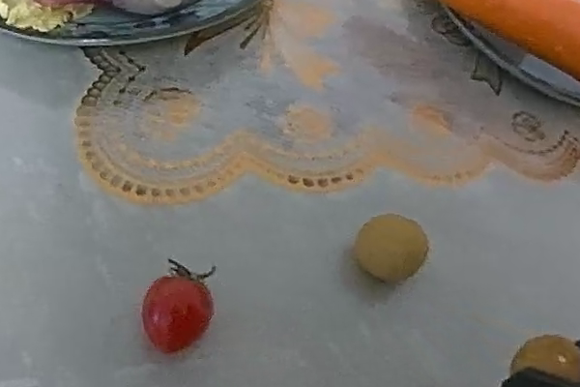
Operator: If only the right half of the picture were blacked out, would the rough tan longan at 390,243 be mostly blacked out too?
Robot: yes
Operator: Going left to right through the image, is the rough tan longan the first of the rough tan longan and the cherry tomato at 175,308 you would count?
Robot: no
